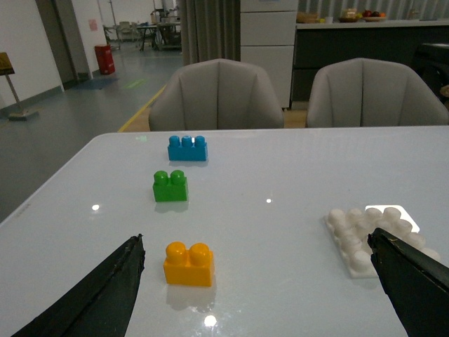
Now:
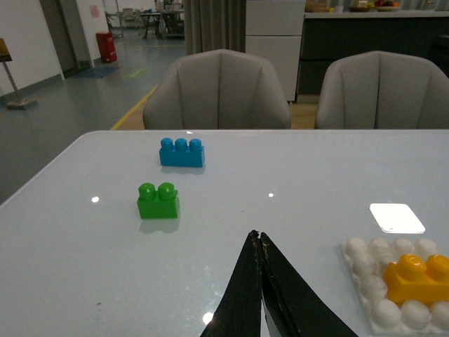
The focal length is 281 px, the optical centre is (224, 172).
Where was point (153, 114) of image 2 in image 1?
[158, 118]
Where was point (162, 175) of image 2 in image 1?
[171, 167]
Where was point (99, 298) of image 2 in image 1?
hidden
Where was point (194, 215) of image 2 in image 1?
[201, 198]
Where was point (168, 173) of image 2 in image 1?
[175, 166]
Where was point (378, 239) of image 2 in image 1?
[354, 209]
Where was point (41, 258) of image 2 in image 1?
[73, 233]
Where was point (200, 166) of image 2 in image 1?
[204, 159]
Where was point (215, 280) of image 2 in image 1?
[221, 245]
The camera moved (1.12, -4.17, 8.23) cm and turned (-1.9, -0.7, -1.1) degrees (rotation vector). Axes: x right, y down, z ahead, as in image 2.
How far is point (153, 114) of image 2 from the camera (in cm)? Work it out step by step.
Same point in image 1: (158, 118)
Lens distortion: small
Corrected for the turn = (158, 118) rotated by (1.9, 0.7, 1.1) degrees = (162, 107)
Parallax in x = 162 - 153 = 9 px, too small to triangulate
Estimated depth ≈ 91.2 cm
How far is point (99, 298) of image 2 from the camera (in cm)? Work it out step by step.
Same point in image 1: hidden, so can't triangulate
Estimated depth ≈ 35.5 cm
